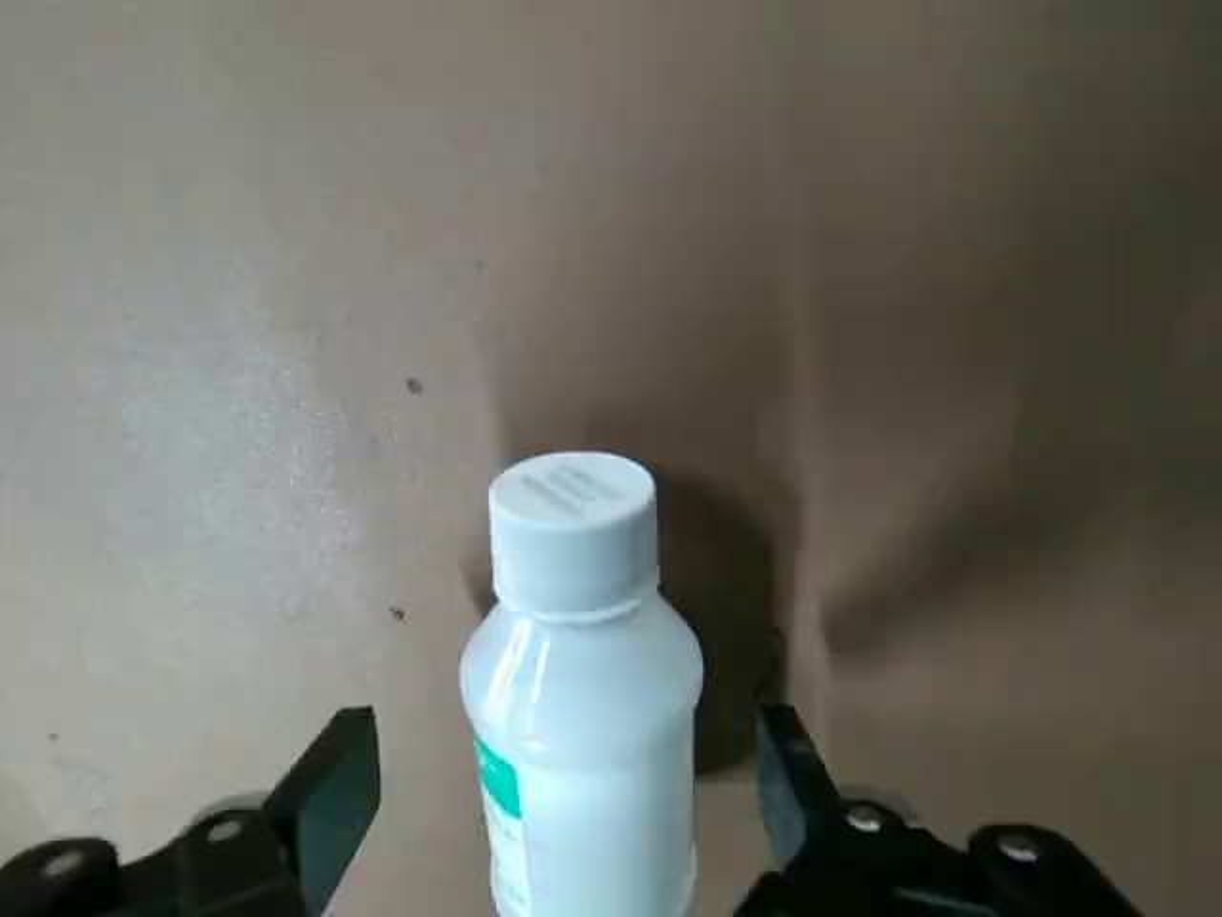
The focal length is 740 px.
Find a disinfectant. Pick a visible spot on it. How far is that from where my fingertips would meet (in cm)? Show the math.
Where the fingertips would meet: pixel (572, 721), depth ≈ 15.6 cm
Disinfectant: pixel (577, 707), depth ≈ 12.3 cm
Ahead = object depth − fingertip depth = 12.3 − 15.6 = -3.3 cm
Right of the fingertips ≈ 0.3 cm
Down from the fingertips ≈ -1.4 cm
Total distance = √(ahead² + right² + down²) = √((-3.3)² + 0.3² + (-1.4)²) = 3.6 cm
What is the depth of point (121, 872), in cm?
9.9
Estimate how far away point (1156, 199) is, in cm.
11.6
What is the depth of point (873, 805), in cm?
10.0
